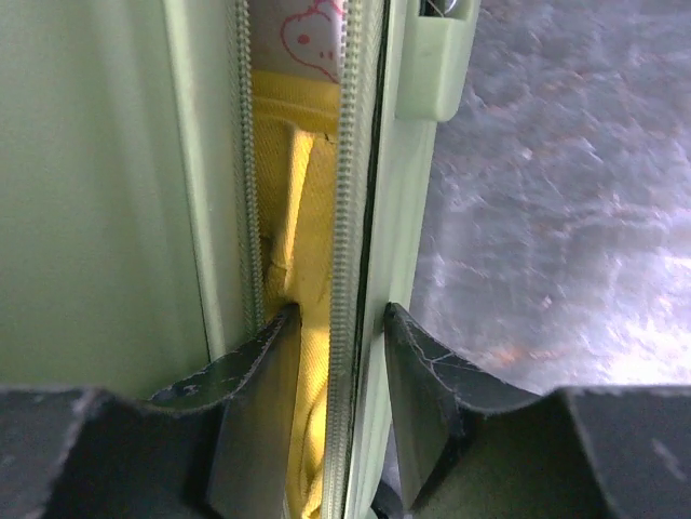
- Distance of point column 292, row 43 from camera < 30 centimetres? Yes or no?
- Yes
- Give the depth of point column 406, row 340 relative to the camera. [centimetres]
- Approx. 10.5 centimetres
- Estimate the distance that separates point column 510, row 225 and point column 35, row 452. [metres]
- Approx. 0.196 metres
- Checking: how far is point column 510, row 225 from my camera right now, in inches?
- Approx. 7.7 inches
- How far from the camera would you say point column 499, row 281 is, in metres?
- Approx. 0.209 metres
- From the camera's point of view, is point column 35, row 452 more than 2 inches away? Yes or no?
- No
